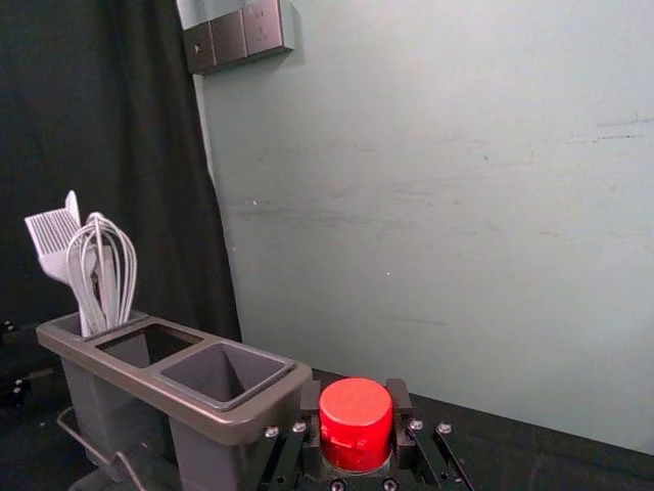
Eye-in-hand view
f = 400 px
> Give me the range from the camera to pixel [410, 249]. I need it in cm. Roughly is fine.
74
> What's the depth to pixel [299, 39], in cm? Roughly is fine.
75
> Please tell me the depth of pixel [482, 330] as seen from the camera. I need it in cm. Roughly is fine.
70
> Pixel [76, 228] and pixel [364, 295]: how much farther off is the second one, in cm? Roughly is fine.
51
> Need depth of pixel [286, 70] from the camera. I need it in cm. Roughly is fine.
78
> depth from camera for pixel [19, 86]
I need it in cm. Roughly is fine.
70
